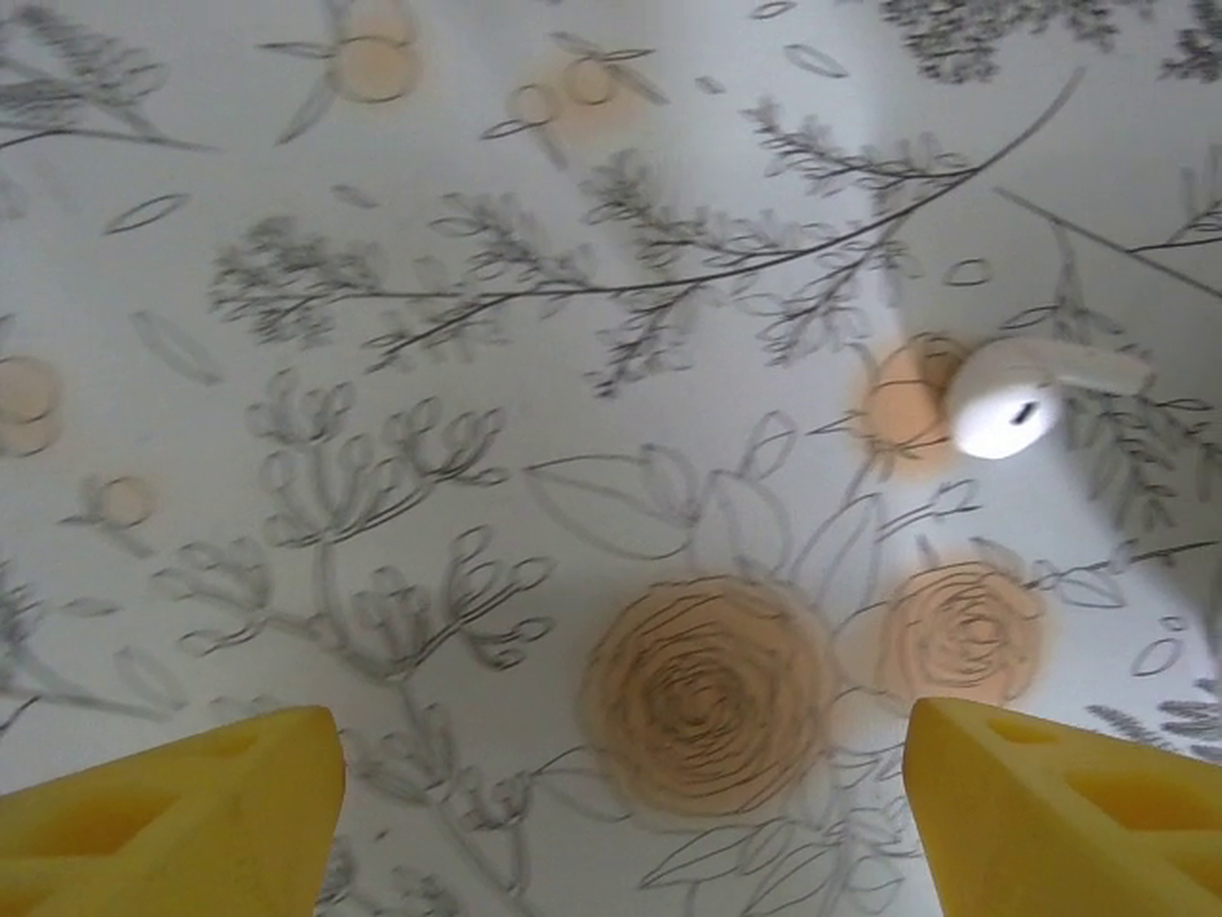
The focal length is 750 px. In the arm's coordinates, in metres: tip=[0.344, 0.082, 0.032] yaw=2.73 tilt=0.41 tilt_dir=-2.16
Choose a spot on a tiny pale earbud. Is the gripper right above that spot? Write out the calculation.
Tiny pale earbud: at (1003, 400)
Spot straight below the gripper: (614, 689)
Offset right in the picture: about 0.054 m
Offset up in the picture: about 0.042 m
Picture right, in the arm's axes = (cos(yaw), sin(yaw)) = (cos(2.73), sin(2.73)) = (-0.916, 0.400)
Picture up, in the arm's axes = (-sin(yaw), cos(yaw)) = (-0.400, -0.916)
Move = offset right * picture right + offset up * picture up = 0.054 * (-0.916, 0.400) + 0.042 * (-0.400, -0.916) = (-0.066, -0.017) m
Target = tip + move = (0.344, 0.082) + (-0.066, -0.017) = (0.278, 0.065) m
Distance to move = sqrt((-0.066)^2 + (-0.017)^2) = 0.068 m
Lined up (within 0.02 m)? 0.068 >= 0.02, so no
